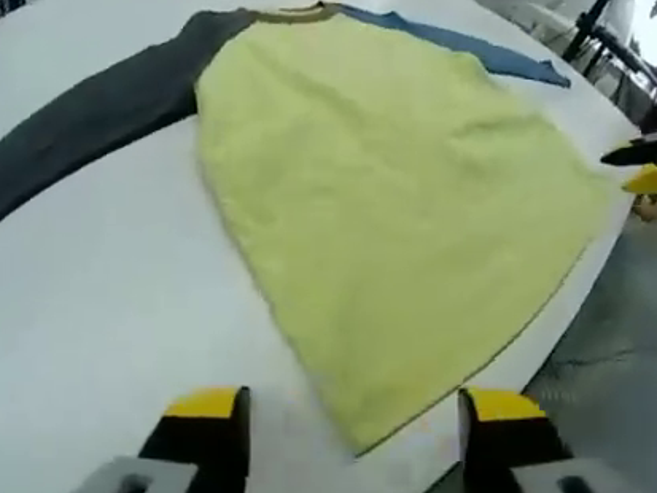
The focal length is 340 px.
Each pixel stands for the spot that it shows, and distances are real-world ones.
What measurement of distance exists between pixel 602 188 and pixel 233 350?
384mm

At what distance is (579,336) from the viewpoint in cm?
17.4

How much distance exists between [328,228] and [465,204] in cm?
9.8

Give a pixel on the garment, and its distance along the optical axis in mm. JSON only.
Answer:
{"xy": [384, 194], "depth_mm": 202}

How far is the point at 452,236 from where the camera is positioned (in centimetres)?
19.5

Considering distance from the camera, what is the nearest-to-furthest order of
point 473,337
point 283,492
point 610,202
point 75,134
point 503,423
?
point 503,423 < point 283,492 < point 473,337 < point 75,134 < point 610,202

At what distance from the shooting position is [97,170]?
179 millimetres

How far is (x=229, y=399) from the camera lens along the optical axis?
0.098 meters

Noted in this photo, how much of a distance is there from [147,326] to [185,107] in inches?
6.40

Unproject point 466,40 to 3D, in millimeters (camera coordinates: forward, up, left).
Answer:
(419, 323, -210)

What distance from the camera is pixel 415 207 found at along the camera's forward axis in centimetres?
20.1

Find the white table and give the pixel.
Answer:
(66, 323)

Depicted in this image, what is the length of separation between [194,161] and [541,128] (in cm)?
34.7

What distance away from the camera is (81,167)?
18.0 centimetres

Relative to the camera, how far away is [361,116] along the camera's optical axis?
0.240 meters

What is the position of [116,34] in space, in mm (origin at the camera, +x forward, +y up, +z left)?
(290, 260, 268)

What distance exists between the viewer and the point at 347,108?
24.3 centimetres

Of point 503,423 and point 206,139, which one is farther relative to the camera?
point 206,139

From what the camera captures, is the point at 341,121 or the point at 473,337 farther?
the point at 341,121
